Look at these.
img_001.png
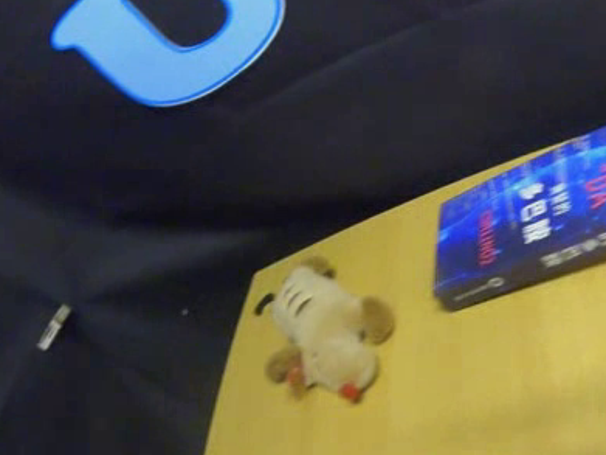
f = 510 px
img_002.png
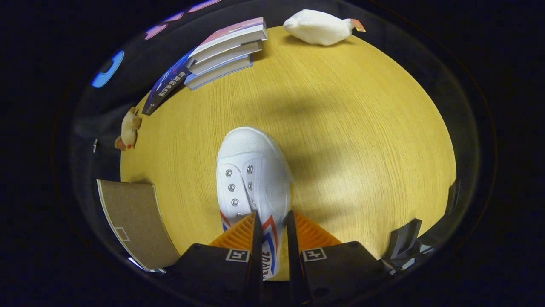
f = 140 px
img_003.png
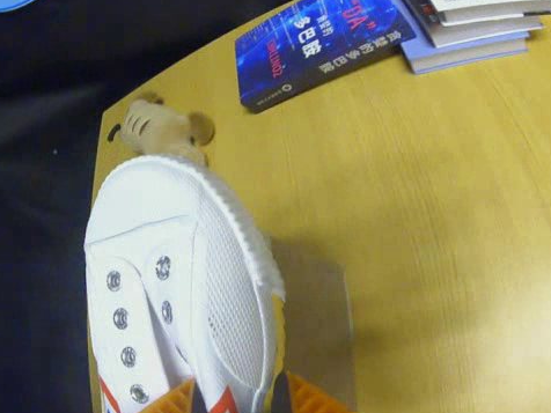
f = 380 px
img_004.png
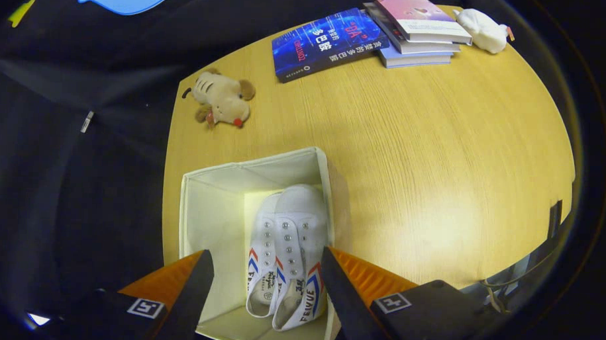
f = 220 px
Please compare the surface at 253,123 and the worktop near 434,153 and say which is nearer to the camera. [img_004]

the worktop near 434,153

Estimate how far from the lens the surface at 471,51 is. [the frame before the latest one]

37.9 cm

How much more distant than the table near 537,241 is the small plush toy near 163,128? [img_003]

26.3 cm

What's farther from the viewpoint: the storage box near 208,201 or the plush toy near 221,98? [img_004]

the plush toy

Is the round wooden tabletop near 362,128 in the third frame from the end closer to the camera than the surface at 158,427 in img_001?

yes

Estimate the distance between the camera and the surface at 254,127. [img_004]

46.9 cm

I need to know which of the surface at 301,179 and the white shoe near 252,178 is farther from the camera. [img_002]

the surface at 301,179

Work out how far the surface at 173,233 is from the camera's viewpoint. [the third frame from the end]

21.8 cm

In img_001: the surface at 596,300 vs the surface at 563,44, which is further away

the surface at 563,44

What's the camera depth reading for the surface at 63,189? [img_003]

104.8 cm

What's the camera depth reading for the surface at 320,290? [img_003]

32.5 cm

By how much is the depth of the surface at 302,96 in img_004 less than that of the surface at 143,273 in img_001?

64.8 cm

